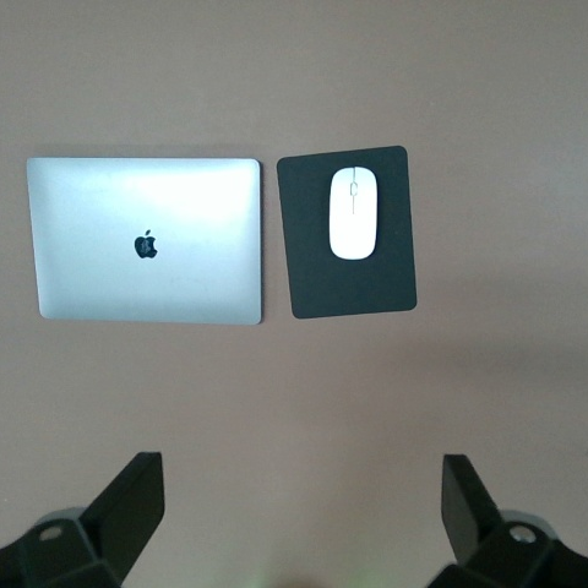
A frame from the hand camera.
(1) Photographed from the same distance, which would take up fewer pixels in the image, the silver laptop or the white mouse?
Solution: the white mouse
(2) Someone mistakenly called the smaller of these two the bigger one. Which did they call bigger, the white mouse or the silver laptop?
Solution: the white mouse
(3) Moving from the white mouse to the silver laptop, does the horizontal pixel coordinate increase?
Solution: no
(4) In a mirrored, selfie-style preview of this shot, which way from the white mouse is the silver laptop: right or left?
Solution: right
